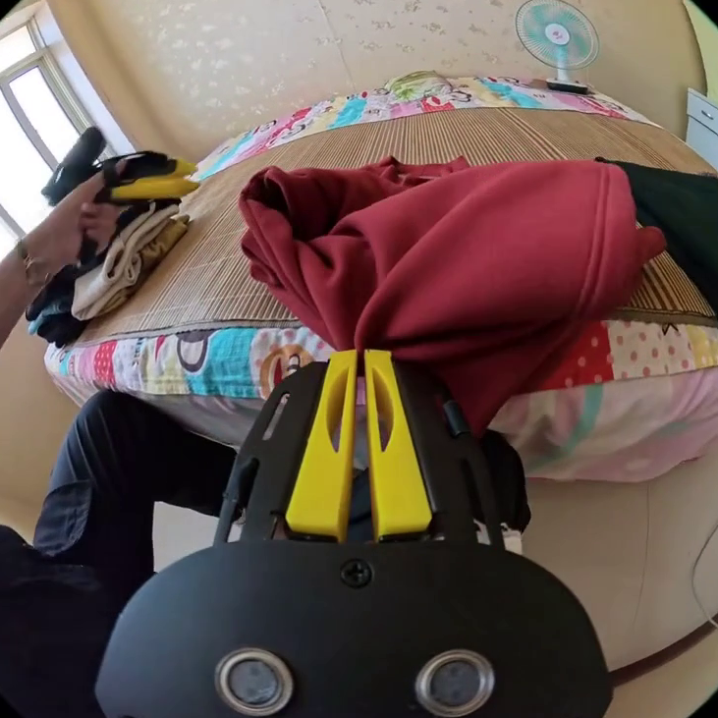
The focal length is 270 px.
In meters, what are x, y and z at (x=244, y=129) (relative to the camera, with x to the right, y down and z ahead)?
(-0.855, -1.730, 1.536)

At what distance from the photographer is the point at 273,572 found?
44 mm

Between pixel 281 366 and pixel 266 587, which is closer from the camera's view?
pixel 266 587

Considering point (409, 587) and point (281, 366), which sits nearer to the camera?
point (409, 587)

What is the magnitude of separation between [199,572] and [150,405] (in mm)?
589

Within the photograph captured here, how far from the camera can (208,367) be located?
13.17 inches

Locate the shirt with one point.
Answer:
(474,263)

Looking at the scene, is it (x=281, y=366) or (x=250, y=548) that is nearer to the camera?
(x=250, y=548)

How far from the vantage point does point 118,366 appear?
43.5 cm

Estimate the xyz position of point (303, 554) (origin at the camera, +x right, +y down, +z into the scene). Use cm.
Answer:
(-1.1, 4.0, 4.7)

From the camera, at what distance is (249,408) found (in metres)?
0.336

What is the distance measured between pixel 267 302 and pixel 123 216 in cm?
59.3

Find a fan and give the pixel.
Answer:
(556, 31)

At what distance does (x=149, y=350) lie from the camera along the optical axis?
39.9cm

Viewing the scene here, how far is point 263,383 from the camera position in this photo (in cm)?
30.2

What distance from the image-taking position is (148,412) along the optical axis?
0.497 meters

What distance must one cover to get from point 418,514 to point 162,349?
0.468m

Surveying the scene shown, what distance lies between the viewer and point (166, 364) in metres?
0.372
